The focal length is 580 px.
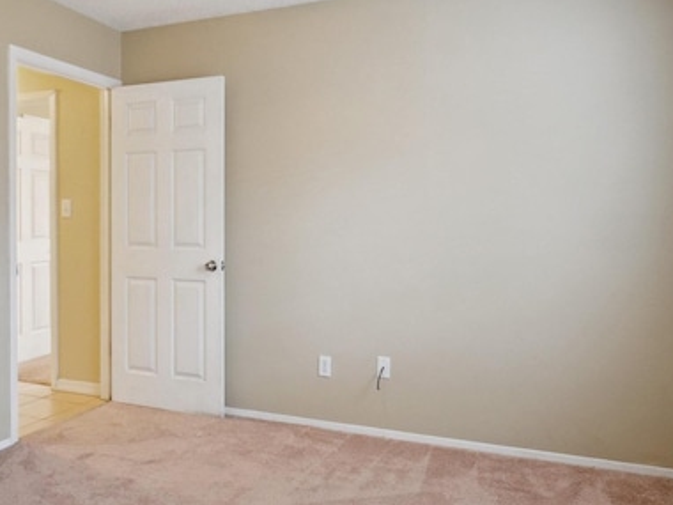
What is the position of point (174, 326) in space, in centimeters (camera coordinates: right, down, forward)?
(-103, 47, 362)

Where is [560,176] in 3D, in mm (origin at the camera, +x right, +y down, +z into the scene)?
(1093, -382, 3047)

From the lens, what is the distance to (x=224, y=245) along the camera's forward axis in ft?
11.7

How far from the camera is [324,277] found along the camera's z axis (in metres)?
3.44

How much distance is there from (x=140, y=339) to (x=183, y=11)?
6.84 feet

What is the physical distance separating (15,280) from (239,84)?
1744 millimetres

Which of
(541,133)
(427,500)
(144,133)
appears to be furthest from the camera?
(144,133)

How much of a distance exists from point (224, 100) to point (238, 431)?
1973 millimetres

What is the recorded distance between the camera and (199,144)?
3.51 meters

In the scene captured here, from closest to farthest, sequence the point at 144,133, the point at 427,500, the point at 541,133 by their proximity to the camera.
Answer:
the point at 427,500, the point at 541,133, the point at 144,133

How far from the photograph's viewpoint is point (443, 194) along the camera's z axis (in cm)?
321

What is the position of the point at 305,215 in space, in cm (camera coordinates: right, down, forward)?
(-20, -22, 346)

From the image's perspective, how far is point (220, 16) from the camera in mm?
3550

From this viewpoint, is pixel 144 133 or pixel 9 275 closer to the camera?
pixel 9 275

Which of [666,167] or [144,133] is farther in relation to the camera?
[144,133]

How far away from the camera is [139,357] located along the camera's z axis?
3.71 m

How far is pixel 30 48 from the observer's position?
303cm

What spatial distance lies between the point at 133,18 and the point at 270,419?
104 inches

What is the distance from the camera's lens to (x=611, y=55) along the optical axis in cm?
296

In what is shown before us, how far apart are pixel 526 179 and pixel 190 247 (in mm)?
1959

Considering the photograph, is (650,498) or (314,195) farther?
(314,195)

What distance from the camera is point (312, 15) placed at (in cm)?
338

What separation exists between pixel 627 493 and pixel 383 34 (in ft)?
8.31
